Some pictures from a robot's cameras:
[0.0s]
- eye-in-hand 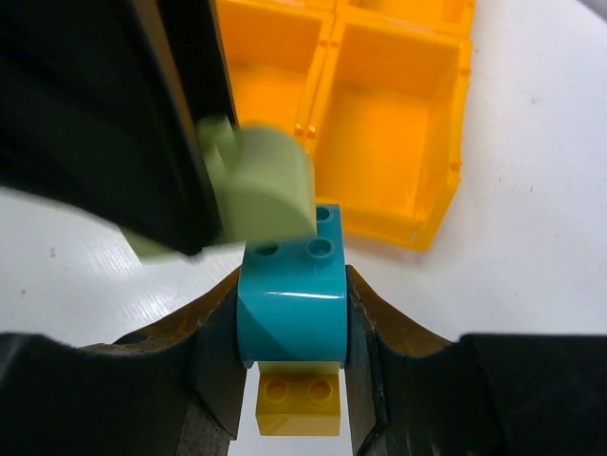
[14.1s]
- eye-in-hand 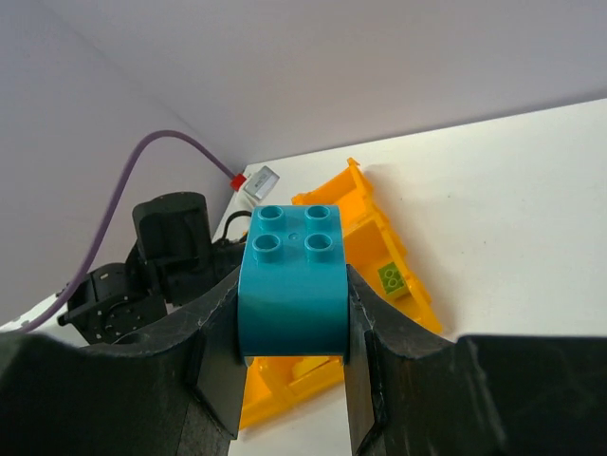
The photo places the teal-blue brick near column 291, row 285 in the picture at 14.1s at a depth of 11.6 centimeters.
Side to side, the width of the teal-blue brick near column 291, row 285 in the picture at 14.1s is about 3.4 centimeters.
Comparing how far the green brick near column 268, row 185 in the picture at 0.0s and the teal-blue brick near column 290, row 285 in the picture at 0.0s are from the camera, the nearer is the green brick.
